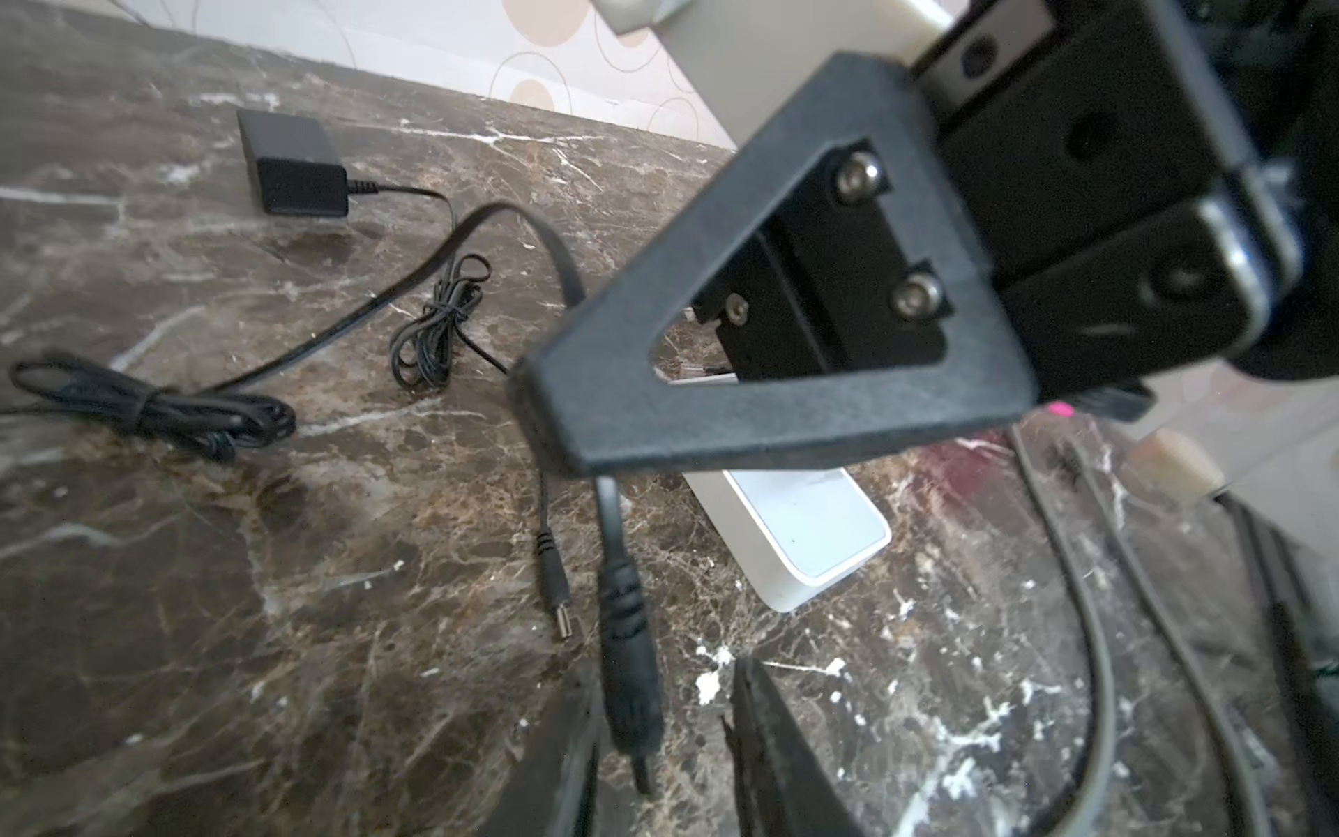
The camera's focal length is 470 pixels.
The black power adapter at (295, 167) and the ribbed black plug at (555, 594): which is further from the camera? Answer: the black power adapter
What does the black power adapter at (295, 167) measure lengthwise? Give it in cm. Answer: about 5.2 cm
